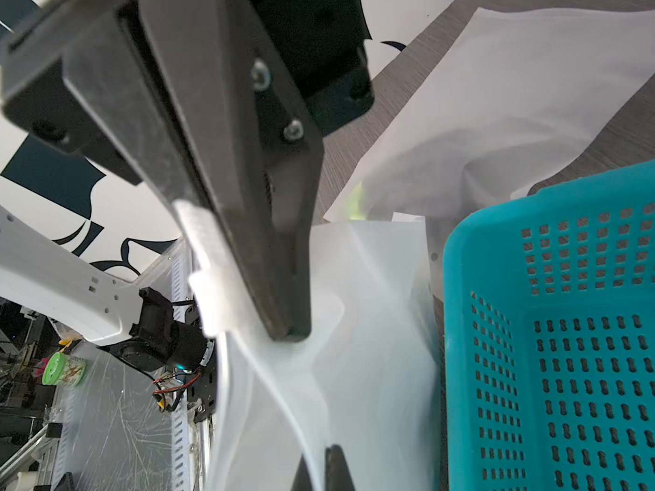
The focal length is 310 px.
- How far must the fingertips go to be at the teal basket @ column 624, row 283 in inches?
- The gap is 10.1 inches.
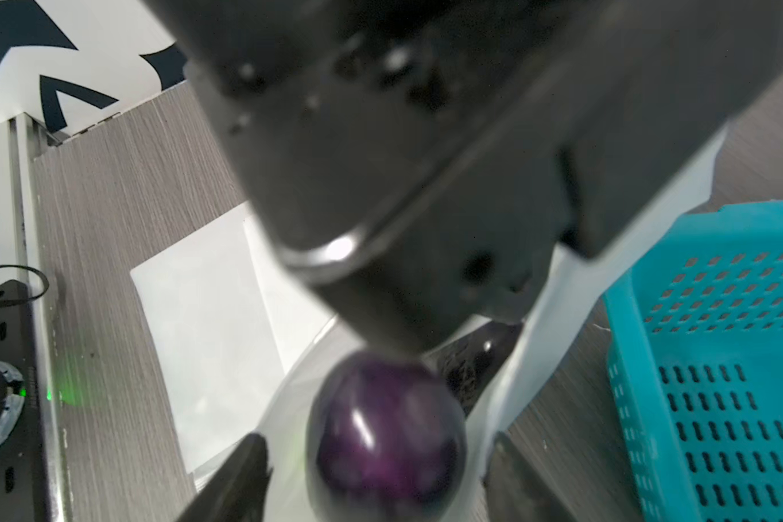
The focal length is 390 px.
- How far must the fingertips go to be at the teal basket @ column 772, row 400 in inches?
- The gap is 10.9 inches.
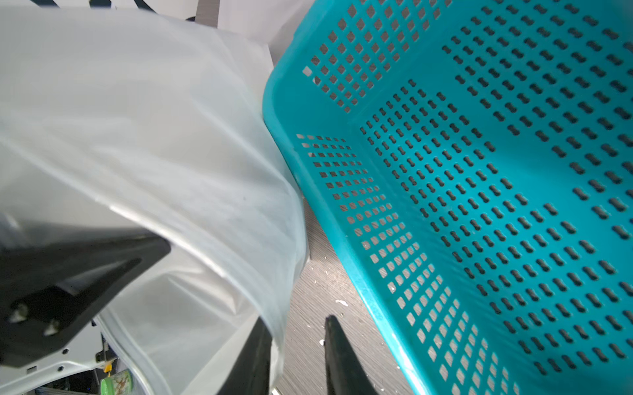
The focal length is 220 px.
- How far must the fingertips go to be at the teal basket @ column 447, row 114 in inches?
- The gap is 8.4 inches.
